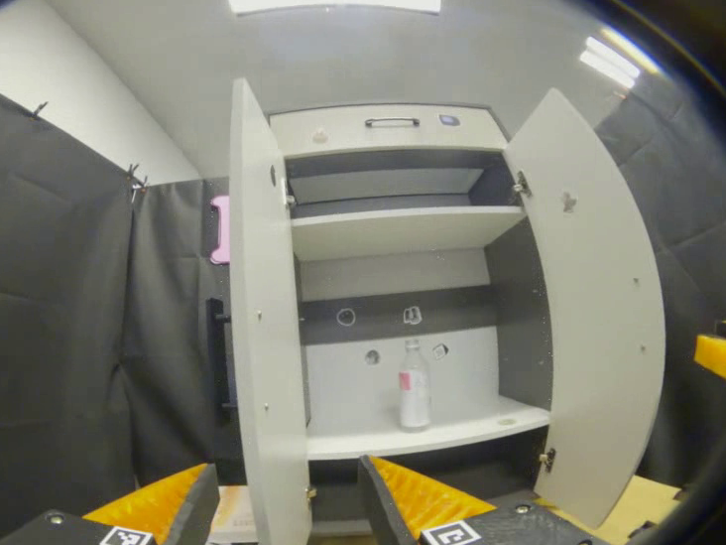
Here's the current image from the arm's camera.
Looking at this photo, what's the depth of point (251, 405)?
Approx. 9.4 inches
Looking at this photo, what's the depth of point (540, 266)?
Approx. 23.4 inches
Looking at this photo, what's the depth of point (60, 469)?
Approx. 15.4 inches
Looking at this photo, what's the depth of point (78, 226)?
Approx. 29.7 inches
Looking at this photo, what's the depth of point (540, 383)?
Approx. 22.8 inches
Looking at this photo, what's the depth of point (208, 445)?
Approx. 32.5 inches
